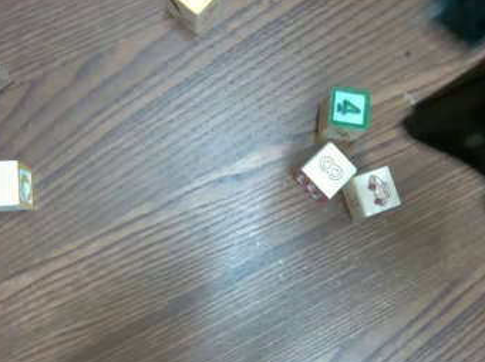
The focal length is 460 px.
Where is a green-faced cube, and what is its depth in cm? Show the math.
Location: (346, 105)
Edge pixels: (343, 139), (346, 87)
Span in the image = √((346 − 343)² + (139 − 87)²) = 52 px
Actual span ≈ 3.8 cm
Distance = focal length × actual span / span in the image = 460 × 3.8 / 52 = 33.6 cm
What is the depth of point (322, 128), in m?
0.35
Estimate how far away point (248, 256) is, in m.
0.35
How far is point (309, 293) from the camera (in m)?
0.36
